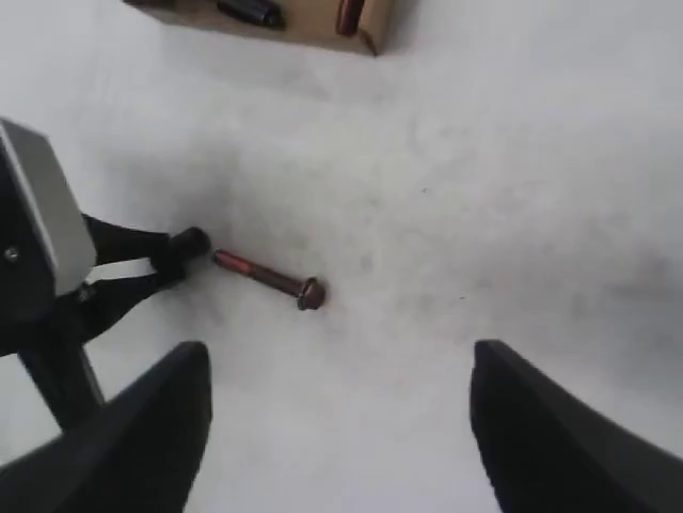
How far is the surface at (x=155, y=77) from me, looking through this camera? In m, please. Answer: 0.340 meters.
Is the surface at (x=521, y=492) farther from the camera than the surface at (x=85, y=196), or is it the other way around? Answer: The surface at (x=85, y=196).
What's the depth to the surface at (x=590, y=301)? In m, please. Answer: 0.266 meters.
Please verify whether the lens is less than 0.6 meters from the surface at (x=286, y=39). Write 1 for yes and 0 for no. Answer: 1
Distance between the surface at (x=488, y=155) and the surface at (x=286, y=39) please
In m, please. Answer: 0.133 meters.
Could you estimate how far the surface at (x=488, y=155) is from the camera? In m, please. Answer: 0.280 meters.
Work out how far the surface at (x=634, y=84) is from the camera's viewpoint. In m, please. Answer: 0.260 meters.
